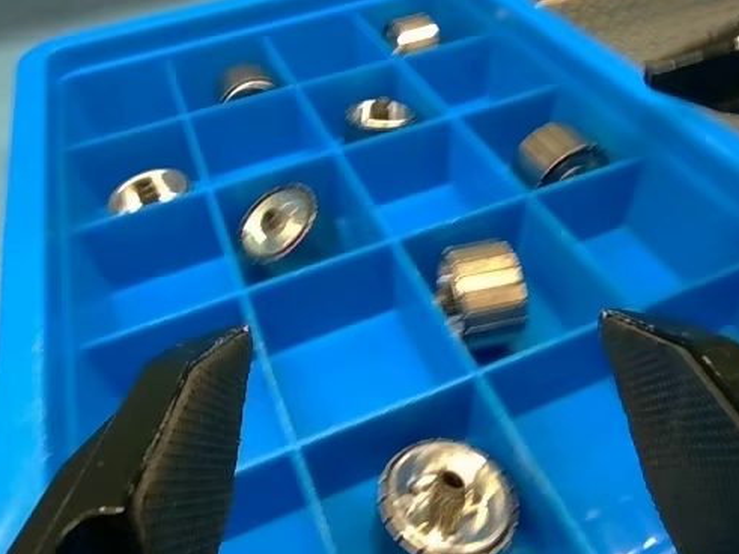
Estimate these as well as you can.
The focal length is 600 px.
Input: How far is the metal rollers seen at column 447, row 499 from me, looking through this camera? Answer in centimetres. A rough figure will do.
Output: 15
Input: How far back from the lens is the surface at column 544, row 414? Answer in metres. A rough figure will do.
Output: 0.19
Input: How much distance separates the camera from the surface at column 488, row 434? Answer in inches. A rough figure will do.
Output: 7
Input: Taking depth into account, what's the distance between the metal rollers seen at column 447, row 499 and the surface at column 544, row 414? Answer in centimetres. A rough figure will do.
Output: 6
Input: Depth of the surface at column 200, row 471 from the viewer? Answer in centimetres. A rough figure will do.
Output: 8
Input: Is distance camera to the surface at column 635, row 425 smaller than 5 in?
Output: Yep
